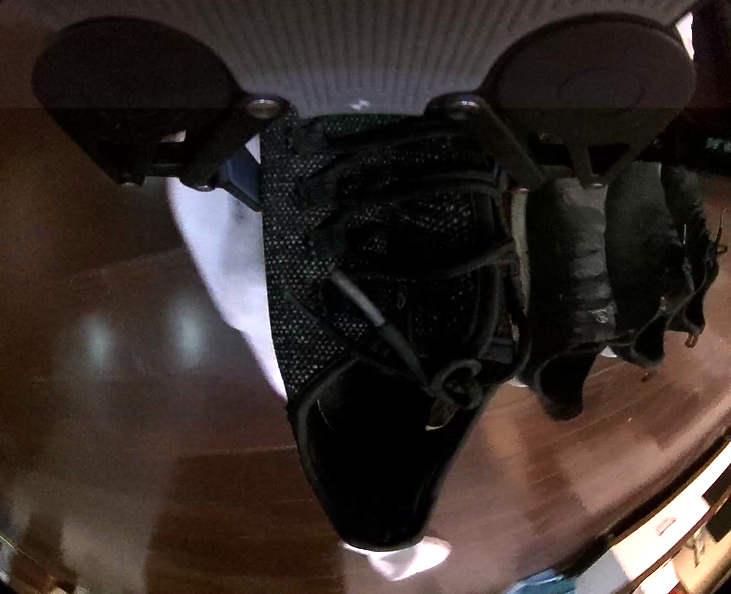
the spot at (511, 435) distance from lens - 17.8 in
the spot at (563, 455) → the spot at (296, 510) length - 19.2 in
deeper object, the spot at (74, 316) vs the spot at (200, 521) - The spot at (200, 521)
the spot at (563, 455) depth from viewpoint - 20.1 in
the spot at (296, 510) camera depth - 17.5 in
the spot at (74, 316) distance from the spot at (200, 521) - 15.6 in
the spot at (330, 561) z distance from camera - 20.8 in
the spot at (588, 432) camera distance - 19.7 in
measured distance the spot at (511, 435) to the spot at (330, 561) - 17.6 in
